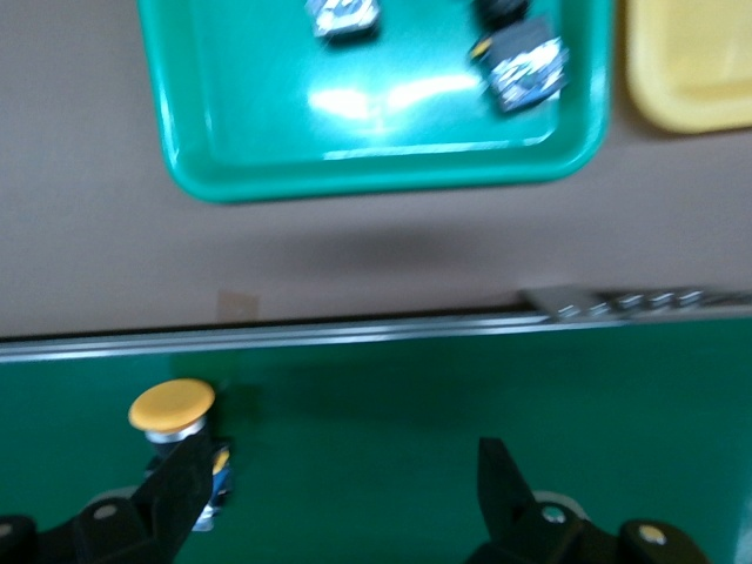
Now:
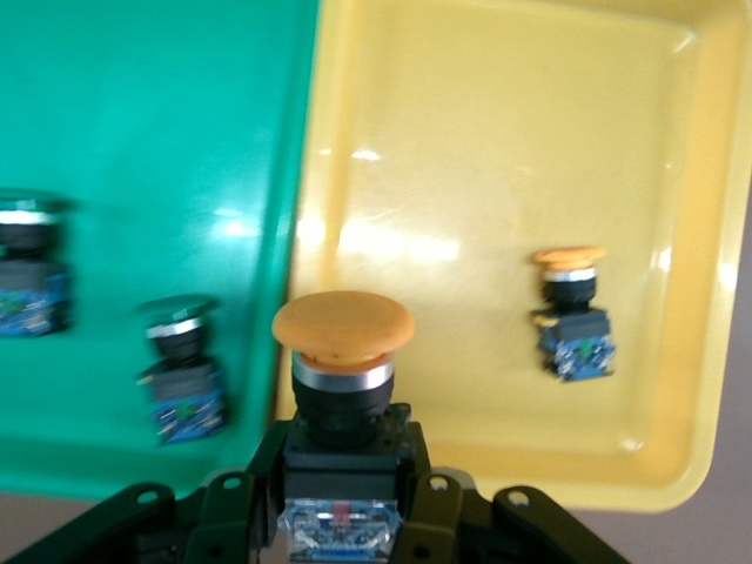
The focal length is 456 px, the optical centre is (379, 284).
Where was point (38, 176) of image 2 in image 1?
out of view
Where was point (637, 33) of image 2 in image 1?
out of view
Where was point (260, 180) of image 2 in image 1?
out of view
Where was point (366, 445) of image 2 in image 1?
moved
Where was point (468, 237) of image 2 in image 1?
out of view
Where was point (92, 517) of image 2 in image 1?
on the gripper
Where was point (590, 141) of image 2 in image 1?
out of view
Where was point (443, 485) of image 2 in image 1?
on the gripper
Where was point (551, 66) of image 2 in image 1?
out of view
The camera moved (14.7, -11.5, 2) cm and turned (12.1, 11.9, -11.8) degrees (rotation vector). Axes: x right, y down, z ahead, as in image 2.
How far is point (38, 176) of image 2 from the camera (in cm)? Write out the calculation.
In image 1: out of view, so can't triangulate
Estimated depth ≈ 26.2 cm
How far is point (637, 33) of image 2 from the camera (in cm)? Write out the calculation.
In image 1: out of view, so can't triangulate
Estimated depth ≈ 29.2 cm
